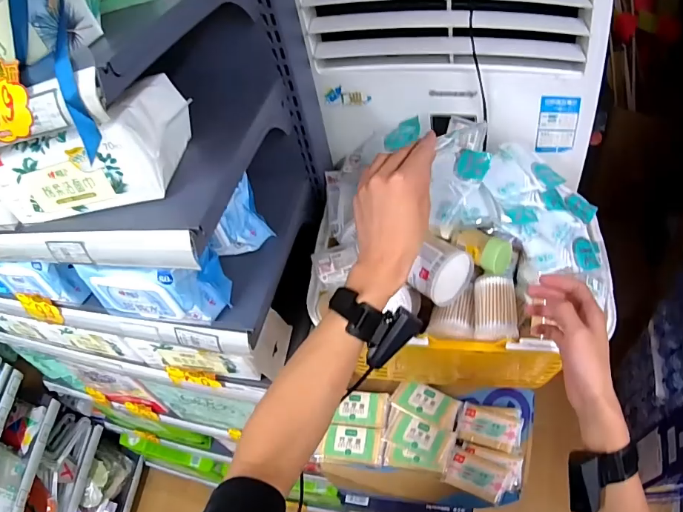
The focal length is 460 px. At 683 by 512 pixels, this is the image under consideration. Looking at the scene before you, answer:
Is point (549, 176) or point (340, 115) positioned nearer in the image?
point (549, 176)

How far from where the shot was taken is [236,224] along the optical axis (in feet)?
1.884

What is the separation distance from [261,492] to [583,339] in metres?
0.344

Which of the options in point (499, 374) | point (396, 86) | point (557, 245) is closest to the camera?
point (557, 245)

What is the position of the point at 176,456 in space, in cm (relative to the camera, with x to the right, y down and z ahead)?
(-53.0, 63.8, 130.6)

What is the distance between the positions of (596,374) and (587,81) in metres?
0.422

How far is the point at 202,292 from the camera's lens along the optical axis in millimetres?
522

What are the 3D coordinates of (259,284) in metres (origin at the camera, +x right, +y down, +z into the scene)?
(-0.103, 0.035, 0.574)

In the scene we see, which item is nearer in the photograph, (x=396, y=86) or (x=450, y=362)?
(x=396, y=86)

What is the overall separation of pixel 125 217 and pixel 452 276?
392mm

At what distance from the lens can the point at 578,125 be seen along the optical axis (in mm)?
627

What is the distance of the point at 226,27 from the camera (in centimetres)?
48.4

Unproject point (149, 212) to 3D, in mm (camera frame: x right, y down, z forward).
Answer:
(-183, -44, 413)

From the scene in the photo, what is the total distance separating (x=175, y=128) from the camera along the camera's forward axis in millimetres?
440

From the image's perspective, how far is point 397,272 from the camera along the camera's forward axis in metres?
0.458

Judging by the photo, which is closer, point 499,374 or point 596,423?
point 596,423

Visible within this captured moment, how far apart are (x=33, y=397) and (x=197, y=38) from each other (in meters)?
1.341

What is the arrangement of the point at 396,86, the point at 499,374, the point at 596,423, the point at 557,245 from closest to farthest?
the point at 596,423
the point at 557,245
the point at 396,86
the point at 499,374

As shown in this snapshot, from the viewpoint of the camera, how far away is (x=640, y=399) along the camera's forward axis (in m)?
1.340

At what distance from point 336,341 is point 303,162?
0.323 meters

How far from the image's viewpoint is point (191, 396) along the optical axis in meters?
0.814

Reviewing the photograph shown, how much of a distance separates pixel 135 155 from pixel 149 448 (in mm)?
1368

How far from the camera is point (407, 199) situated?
1.455 feet
